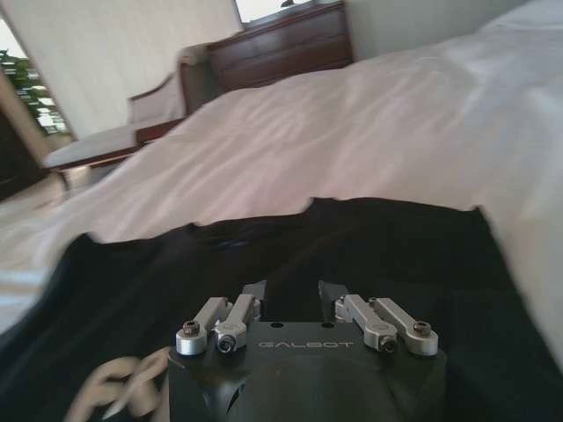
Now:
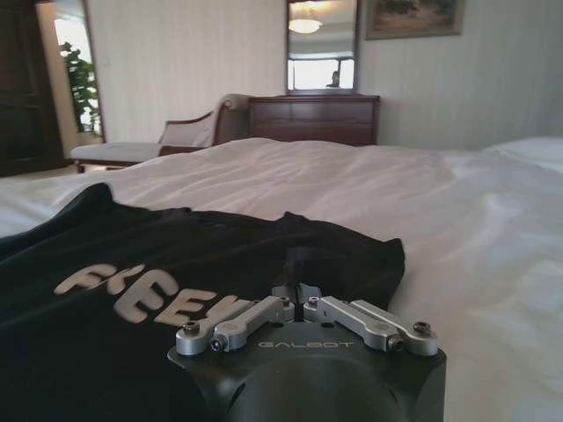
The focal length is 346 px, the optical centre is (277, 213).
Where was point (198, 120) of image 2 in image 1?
[161, 87]
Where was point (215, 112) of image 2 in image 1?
[175, 73]
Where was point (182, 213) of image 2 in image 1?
[188, 235]
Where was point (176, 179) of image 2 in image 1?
[163, 179]
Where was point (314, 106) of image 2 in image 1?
[277, 34]
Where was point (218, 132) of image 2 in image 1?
[187, 94]
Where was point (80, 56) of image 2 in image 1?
[10, 54]
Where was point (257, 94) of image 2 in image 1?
[213, 39]
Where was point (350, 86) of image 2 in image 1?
[306, 0]
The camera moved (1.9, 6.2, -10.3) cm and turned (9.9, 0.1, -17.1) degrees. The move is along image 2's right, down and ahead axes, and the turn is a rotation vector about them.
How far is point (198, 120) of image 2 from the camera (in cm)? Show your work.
Match in image 1: (161, 87)
Lens distortion: small
Corrected for the turn = (161, 87) rotated by (-9.9, -0.1, 17.1) degrees = (198, 124)
Disparity in y = 124 - 120 = 4 px, too small to triangulate
Depth ≈ 371.5 cm
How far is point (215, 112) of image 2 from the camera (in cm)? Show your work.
Match in image 1: (175, 73)
Lens distortion: small
Corrected for the turn = (175, 73) rotated by (-9.9, -0.1, 17.1) degrees = (215, 116)
Disparity in y = 116 - 112 = 4 px, too small to triangulate
Depth ≈ 299.9 cm
